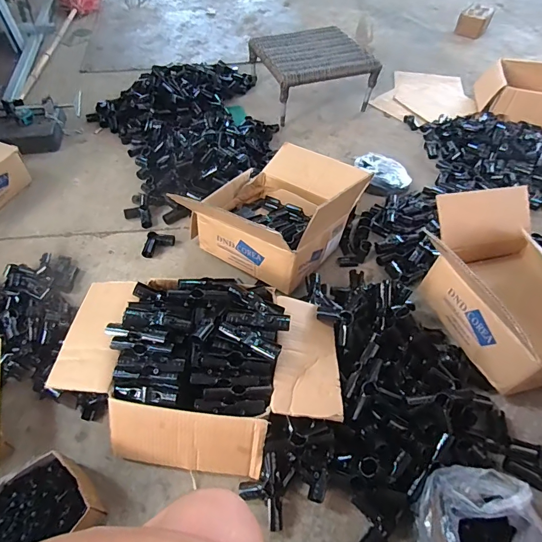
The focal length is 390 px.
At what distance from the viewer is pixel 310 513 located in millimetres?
746

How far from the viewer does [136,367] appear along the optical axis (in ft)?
2.387

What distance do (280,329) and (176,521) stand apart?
0.456 m

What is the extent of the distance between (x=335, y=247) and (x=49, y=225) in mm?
883

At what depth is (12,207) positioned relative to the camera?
1187mm

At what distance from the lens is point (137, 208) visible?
1.199 m

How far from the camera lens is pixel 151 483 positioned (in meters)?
0.752

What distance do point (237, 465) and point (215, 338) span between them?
244 millimetres

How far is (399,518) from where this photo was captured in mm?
734

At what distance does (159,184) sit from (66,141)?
1.675 ft

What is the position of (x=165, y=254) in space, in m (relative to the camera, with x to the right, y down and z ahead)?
(-0.317, -0.050, 1.116)

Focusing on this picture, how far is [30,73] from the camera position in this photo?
1680 mm

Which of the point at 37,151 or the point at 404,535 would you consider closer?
the point at 404,535

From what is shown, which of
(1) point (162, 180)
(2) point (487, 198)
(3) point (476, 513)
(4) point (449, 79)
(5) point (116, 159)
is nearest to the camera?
(3) point (476, 513)

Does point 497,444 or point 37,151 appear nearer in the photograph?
point 497,444

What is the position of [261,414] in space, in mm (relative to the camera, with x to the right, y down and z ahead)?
(-21, 266, 726)

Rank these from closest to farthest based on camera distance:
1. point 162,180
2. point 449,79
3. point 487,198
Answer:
point 487,198
point 162,180
point 449,79

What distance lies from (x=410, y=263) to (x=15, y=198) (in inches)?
49.76

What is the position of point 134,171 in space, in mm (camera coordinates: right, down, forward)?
(-504, -365, 1358)

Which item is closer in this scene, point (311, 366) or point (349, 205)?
point (311, 366)

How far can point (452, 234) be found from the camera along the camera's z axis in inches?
39.46

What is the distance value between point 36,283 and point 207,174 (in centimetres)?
58.9

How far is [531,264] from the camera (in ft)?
3.581
